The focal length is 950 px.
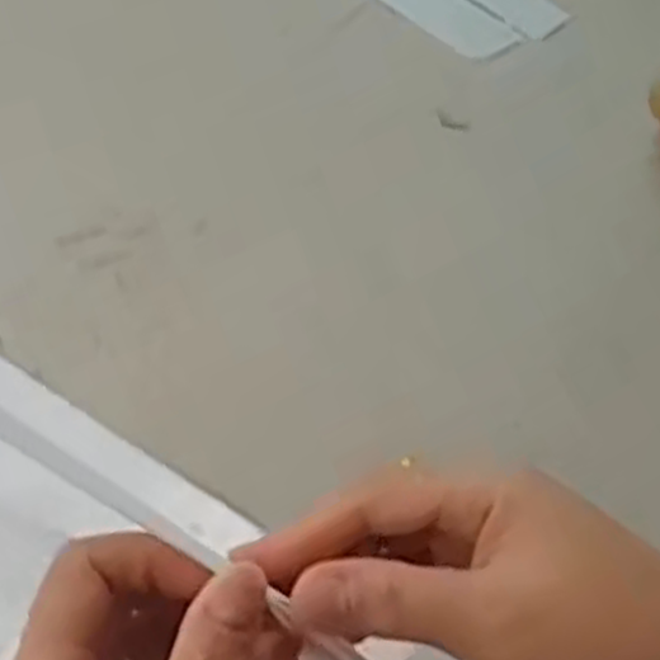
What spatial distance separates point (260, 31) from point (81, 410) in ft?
0.789

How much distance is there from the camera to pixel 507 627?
0.239 metres

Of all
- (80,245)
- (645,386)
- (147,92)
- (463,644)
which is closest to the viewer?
(463,644)

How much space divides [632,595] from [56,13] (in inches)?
17.50

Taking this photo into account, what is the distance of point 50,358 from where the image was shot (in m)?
0.422

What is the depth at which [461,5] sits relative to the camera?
1.760 ft

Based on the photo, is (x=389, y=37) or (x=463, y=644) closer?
(x=463, y=644)

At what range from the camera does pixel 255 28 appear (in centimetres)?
52.8

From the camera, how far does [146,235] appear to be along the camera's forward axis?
45.7 centimetres

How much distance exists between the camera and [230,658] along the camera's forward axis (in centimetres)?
23.6

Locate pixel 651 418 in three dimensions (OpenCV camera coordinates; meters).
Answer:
(0.142, 0.039, 0.410)

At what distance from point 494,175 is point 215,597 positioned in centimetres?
28.7

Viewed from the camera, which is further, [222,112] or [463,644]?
[222,112]

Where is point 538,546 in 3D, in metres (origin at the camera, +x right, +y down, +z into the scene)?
(0.055, 0.056, 0.247)

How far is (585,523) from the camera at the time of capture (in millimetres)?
257

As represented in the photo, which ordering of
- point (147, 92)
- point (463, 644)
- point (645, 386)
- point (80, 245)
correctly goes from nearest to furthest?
1. point (463, 644)
2. point (645, 386)
3. point (80, 245)
4. point (147, 92)

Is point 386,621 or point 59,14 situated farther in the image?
point 59,14

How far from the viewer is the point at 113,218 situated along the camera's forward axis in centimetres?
46.4

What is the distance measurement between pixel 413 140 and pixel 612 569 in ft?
0.926

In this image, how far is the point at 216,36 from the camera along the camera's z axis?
1.715ft

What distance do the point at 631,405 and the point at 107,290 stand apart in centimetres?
24.1

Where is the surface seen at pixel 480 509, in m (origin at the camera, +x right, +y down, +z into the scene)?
(0.041, 0.048, 0.256)

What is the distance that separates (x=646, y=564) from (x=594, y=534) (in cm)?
1.6
